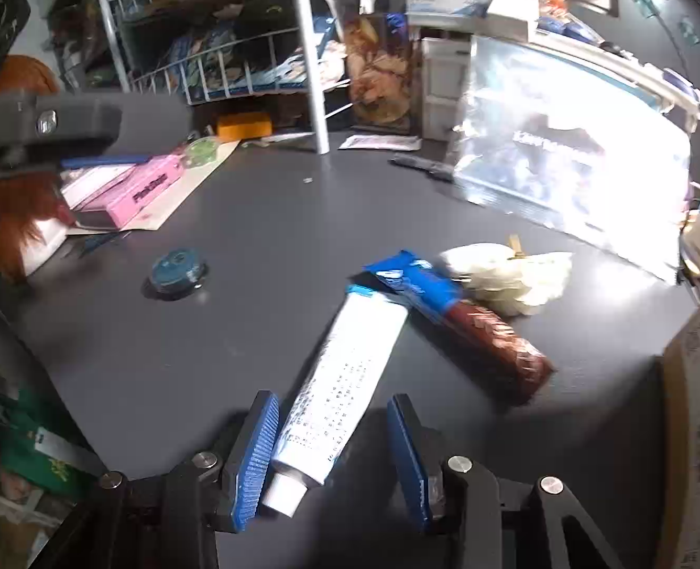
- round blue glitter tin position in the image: column 177, row 271
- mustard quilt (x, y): not in this picture
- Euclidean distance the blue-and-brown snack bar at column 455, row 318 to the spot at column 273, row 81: 31.6 centimeters
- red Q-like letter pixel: can't see any red Q-like letter
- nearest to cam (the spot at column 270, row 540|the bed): can't see any bed
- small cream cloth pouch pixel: column 512, row 271
